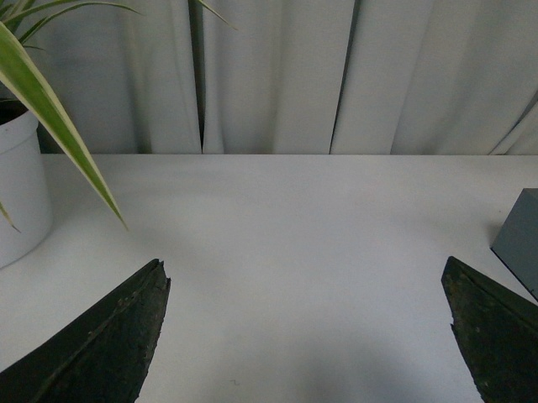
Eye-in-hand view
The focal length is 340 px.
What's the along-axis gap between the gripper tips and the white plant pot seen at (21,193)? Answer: 192 millimeters.
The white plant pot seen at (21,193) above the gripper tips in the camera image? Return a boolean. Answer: True.
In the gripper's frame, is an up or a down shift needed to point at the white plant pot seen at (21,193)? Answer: Down.
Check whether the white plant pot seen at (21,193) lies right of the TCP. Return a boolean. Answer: False
